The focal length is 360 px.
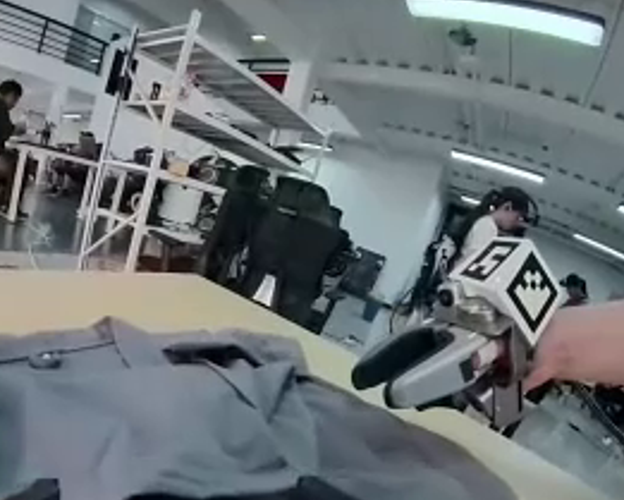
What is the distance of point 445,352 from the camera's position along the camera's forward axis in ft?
1.045

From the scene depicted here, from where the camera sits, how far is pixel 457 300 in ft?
1.194

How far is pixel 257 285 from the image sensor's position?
2.012 m

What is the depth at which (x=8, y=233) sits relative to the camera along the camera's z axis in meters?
2.174

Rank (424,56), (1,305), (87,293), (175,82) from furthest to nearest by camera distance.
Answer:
(424,56) → (175,82) → (87,293) → (1,305)

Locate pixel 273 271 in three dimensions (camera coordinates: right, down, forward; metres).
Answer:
(-0.200, 0.113, 1.966)

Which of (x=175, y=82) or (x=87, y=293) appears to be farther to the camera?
(x=175, y=82)

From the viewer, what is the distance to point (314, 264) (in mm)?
1903

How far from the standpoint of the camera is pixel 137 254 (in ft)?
6.734

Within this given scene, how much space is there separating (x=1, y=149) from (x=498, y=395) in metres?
3.492

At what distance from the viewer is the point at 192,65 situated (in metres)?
2.394

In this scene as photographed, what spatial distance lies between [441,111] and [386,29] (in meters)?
1.622

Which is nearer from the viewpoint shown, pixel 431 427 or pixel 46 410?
pixel 46 410

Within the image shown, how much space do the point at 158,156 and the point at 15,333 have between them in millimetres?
1928

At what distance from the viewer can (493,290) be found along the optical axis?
12.87 inches

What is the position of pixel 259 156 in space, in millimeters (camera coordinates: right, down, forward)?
(-425, -813, 3152)

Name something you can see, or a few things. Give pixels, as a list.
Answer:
- cloth (106, 424)

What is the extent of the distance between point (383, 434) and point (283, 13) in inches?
147.77
